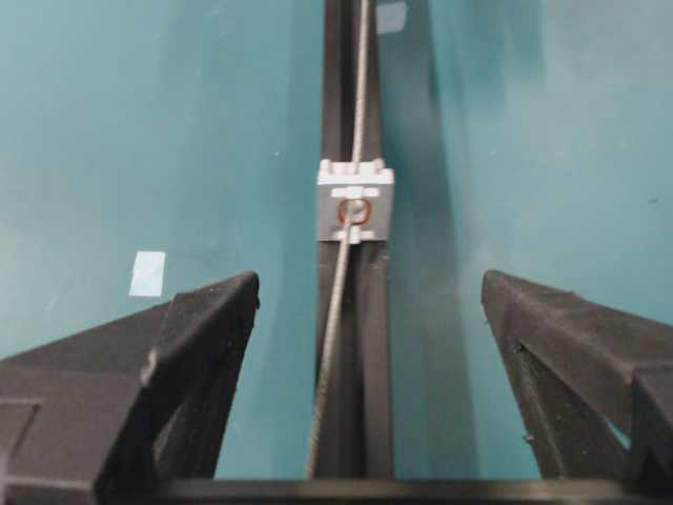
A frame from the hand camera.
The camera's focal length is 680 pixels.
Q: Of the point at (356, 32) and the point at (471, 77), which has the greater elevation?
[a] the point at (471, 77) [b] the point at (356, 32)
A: b
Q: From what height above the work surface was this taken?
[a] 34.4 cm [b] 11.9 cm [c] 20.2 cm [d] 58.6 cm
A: c
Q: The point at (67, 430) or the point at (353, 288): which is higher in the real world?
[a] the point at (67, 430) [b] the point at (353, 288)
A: a
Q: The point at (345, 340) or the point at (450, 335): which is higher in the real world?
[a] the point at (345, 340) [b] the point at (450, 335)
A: a
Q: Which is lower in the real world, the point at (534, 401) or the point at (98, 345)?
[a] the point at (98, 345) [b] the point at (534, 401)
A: b
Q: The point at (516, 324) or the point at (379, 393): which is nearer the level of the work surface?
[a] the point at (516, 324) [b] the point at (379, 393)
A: b
